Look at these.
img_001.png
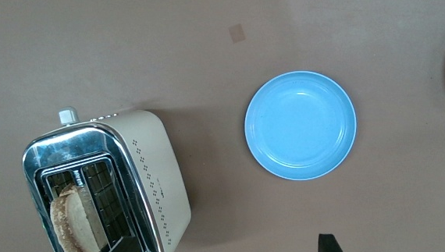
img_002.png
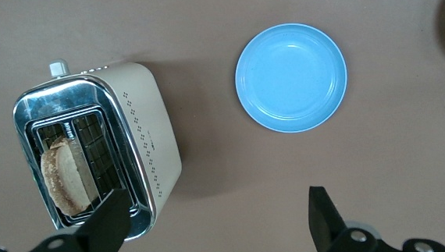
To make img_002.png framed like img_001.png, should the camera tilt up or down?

Up

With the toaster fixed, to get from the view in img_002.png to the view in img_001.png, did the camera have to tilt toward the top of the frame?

Yes

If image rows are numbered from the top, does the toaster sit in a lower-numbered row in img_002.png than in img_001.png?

Yes

